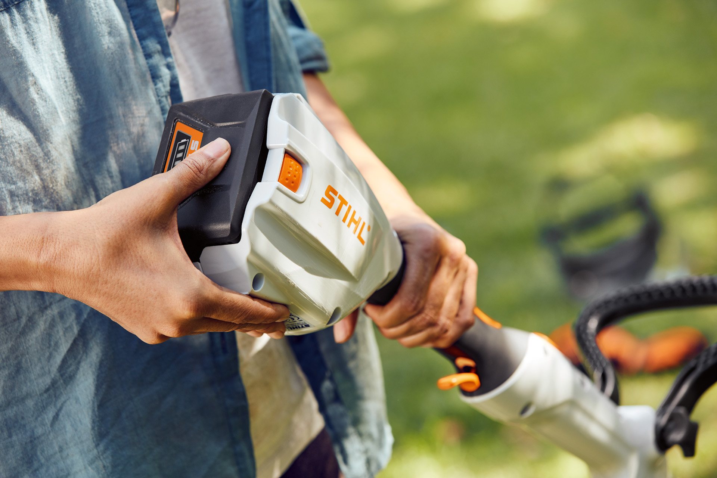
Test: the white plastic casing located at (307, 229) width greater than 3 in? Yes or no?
yes
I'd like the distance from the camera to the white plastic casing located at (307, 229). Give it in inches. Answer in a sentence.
The white plastic casing located at (307, 229) sits about 19.1 in away.
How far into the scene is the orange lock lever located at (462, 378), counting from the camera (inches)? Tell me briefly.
Around 24.4 in.
